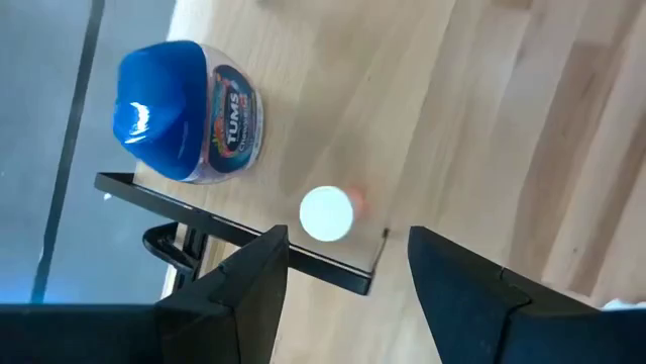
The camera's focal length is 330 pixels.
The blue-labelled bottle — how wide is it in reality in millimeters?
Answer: ~80 mm
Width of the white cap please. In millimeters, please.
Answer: ~26 mm
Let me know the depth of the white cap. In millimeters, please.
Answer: ~157 mm
